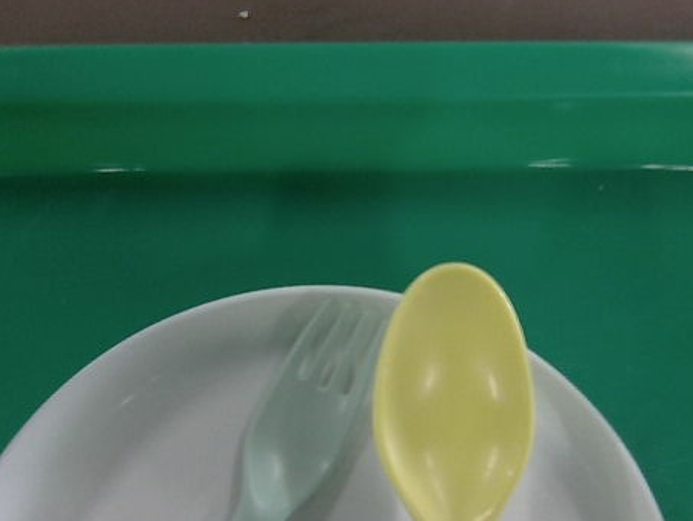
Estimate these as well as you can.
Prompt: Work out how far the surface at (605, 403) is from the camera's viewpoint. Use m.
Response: approximately 0.195 m

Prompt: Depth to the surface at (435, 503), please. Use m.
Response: approximately 0.143 m

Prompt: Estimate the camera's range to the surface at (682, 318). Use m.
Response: approximately 0.195 m

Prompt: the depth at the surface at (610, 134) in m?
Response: approximately 0.184 m

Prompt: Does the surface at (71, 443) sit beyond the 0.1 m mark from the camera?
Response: yes

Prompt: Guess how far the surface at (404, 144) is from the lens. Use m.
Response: approximately 0.190 m

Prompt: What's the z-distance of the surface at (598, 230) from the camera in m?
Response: approximately 0.198 m

